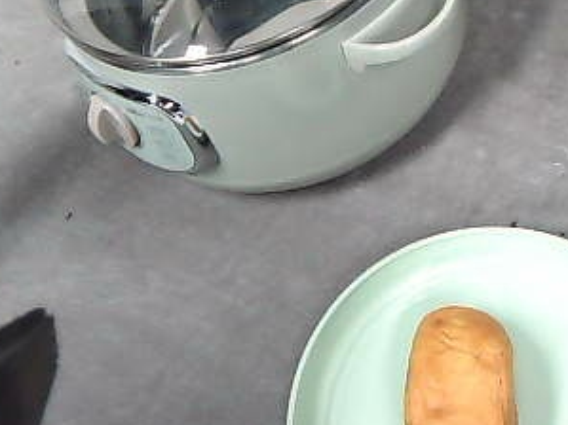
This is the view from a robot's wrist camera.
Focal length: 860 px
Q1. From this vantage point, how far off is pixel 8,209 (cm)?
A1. It's about 62.0 cm away.

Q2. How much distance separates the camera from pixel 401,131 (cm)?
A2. Around 51.7 cm.

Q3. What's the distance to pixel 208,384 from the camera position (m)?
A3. I'd say 0.500 m.

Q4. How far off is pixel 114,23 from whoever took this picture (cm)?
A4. Somewhere near 54.3 cm.

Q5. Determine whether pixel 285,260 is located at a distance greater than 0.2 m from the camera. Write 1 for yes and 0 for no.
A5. 1

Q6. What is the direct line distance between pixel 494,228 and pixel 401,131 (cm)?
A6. Straight line: 8.8 cm.

